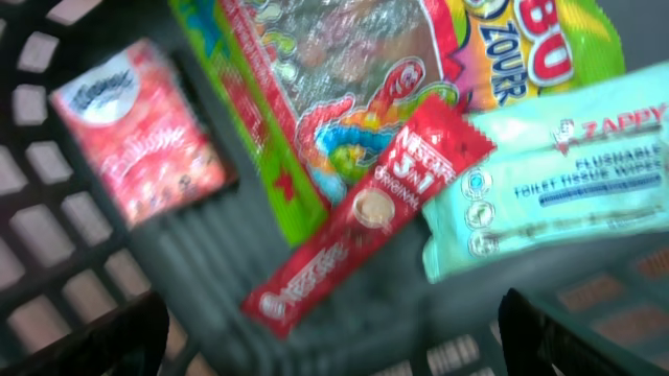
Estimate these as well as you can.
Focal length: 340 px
Query: Let me know the depth of the spot at pixel column 54, row 45.
Result: around 15.3 centimeters
Query: Is the spot at pixel column 340, row 37 nearer to the point the photo was taken from than the spot at pixel column 547, row 349?
Result: no
Query: Camera distance of the spot at pixel column 147, row 20?
Result: around 16.0 centimeters
Query: Less than 36 centimeters from the camera: is that where the spot at pixel column 130, row 154 is?
Result: yes
Query: How far back from the lens is the spot at pixel column 461, row 146?
Result: around 14.0 centimeters
Query: Depth to the spot at pixel column 172, row 60, please.
Result: around 16.5 centimeters
